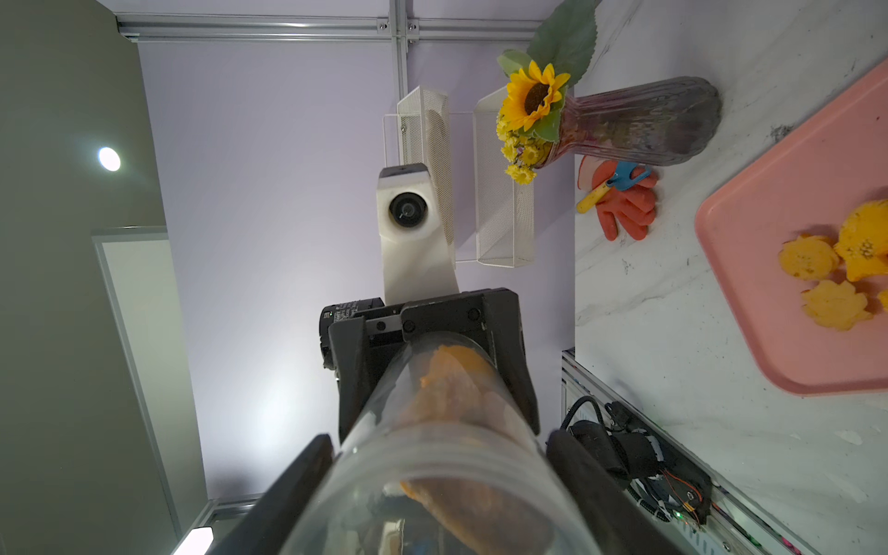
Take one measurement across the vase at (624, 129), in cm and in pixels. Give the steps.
Real size ≈ 20.6 cm
Opposite edges: (557, 141), (720, 113)
Size in the image = √((720 − 557)² + (141 − 113)²) = 165 px
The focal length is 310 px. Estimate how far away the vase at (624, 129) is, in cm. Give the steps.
Depth = focal length × real size ÷ size in the image = 310 × 20.6 ÷ 165 = 38.7 cm
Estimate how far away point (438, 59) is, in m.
0.703
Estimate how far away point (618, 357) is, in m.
0.610
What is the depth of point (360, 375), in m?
0.146
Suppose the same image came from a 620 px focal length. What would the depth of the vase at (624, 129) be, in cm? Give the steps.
Depth = focal length × real size ÷ size in the image = 620 × 20.6 ÷ 165 = 77.4 cm
